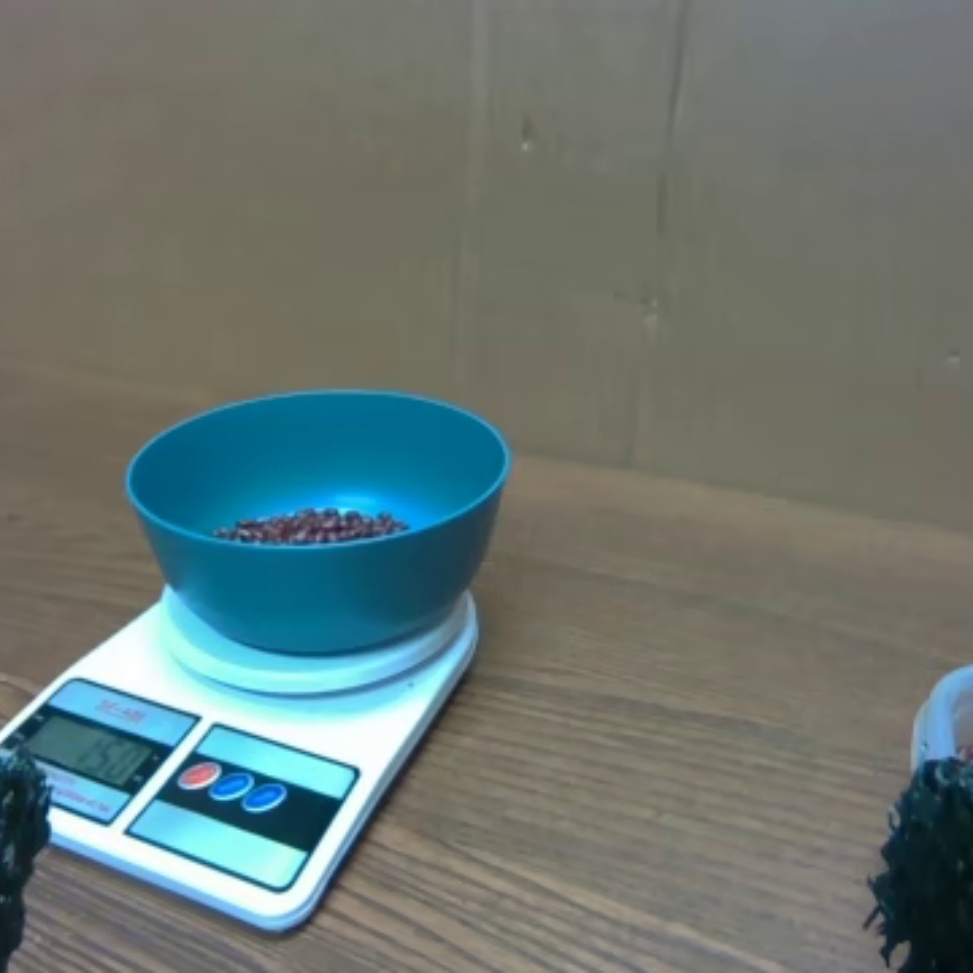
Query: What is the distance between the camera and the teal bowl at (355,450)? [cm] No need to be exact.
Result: 47 cm.
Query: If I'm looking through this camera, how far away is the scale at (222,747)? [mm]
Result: Somewhere near 343 mm.
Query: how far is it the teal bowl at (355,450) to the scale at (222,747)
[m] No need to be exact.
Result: Straight line: 0.18 m.
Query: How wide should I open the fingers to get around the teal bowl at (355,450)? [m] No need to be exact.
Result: 0.14 m, roughly.
